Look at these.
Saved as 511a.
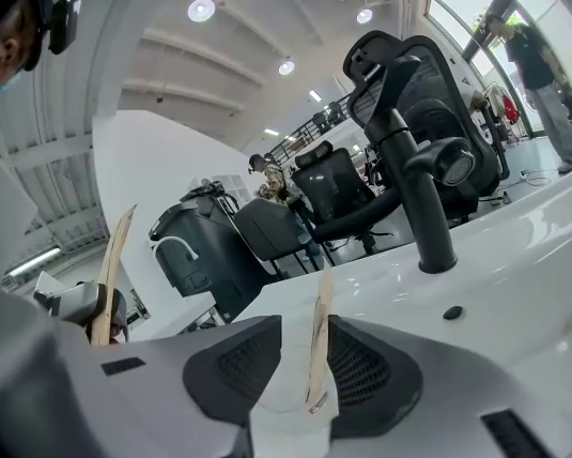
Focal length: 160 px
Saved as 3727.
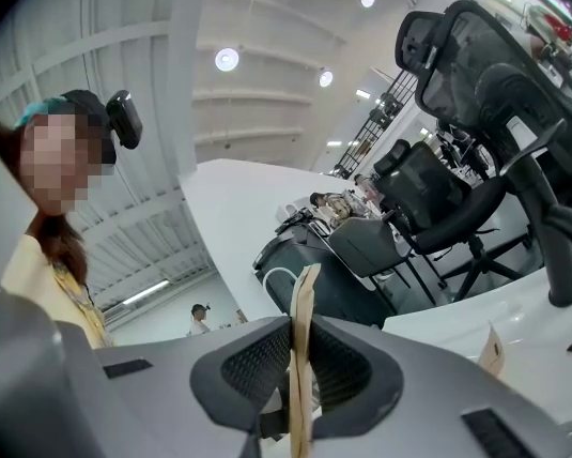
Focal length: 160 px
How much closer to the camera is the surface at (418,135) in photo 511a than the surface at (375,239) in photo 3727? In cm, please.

37.3 centimeters.

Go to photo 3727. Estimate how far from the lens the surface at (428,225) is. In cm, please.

Around 86.2 centimeters.

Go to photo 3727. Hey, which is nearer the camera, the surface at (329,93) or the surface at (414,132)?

The surface at (414,132).

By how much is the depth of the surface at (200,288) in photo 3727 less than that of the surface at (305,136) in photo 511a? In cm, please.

132.1 centimeters.

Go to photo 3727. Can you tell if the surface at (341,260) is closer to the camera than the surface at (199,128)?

Yes.

